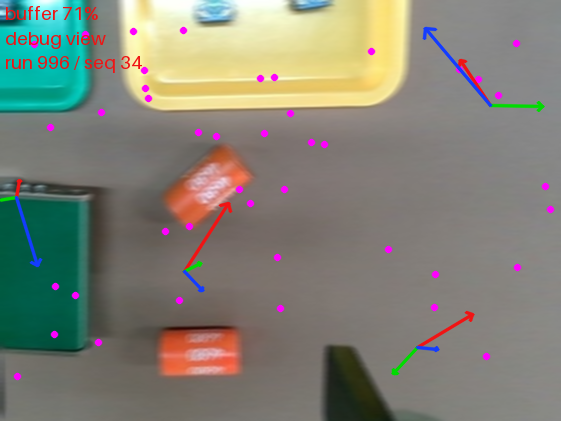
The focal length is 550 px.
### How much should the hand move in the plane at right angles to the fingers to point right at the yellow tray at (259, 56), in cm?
right by 6.8, up by 11.5

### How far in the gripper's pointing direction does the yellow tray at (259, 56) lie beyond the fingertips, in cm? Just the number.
39.8

